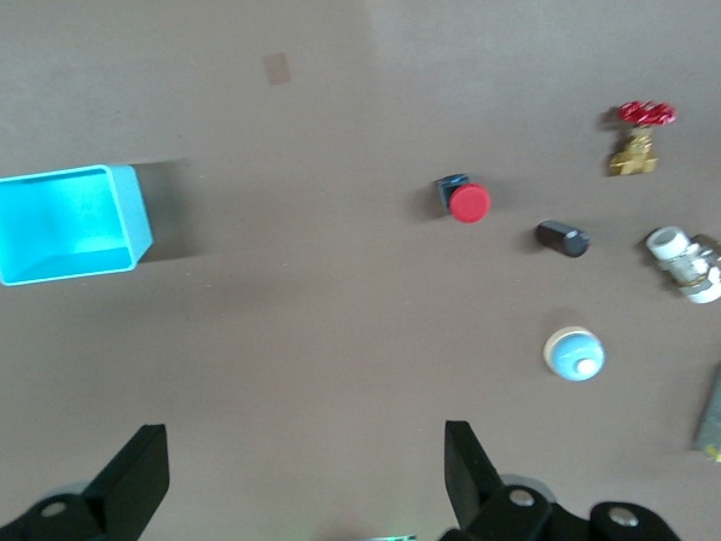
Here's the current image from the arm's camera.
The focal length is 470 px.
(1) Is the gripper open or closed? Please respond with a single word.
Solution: Open
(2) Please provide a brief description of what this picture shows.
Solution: A view from above shows a bright blue bin and several small objects, including a brass item with a red handle, scattered on a plain grey surface, with black gripper fingers at the bottom edge.
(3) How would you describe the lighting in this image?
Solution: Somewhat dim, with soft shadows
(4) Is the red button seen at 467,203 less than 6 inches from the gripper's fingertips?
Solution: Nope.
